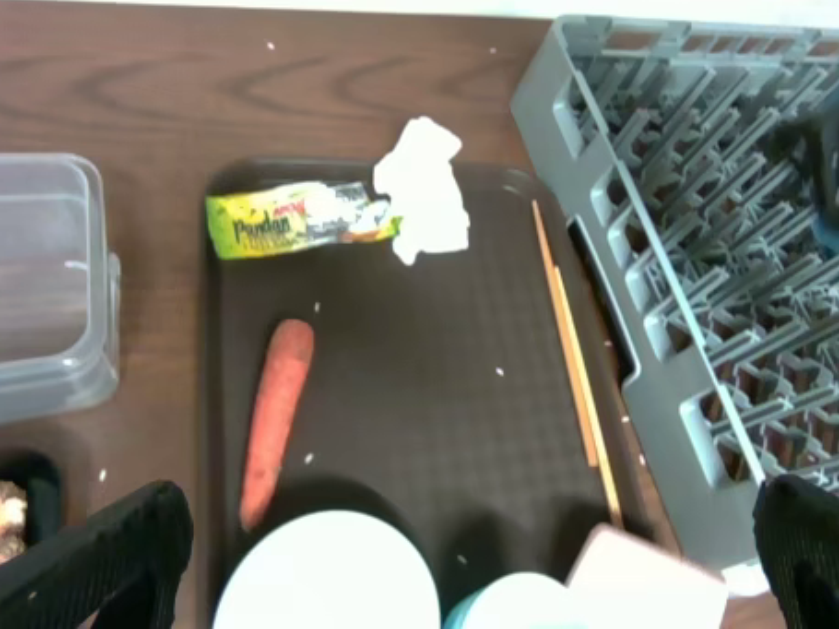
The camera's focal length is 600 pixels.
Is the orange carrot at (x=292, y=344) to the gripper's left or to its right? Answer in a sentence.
Horizontally, the orange carrot at (x=292, y=344) is offset from the gripper to the left.
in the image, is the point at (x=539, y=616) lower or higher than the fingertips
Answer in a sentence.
In the image, the point at (x=539, y=616) appears lower than the fingertips.
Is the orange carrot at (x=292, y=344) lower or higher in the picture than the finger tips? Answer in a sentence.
The orange carrot at (x=292, y=344) is higher in the picture.
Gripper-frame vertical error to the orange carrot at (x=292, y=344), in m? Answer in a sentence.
The up/down offset of the orange carrot at (x=292, y=344) from the tool axis, in the end effector's frame, is 0.132 metres down.
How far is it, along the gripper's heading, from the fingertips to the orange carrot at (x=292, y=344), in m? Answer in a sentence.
Along where the gripper points, the separation between its tips and the orange carrot at (x=292, y=344) is 0.276 metres.
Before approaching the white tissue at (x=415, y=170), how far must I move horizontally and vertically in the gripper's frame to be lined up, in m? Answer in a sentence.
The alignment correction needed for the white tissue at (x=415, y=170) in the gripper's own frame is 0.050 metres left and 0.053 metres down.
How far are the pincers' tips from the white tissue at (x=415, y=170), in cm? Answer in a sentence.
Distance from the claw tips to the white tissue at (x=415, y=170) is estimated at 43.4 centimetres.
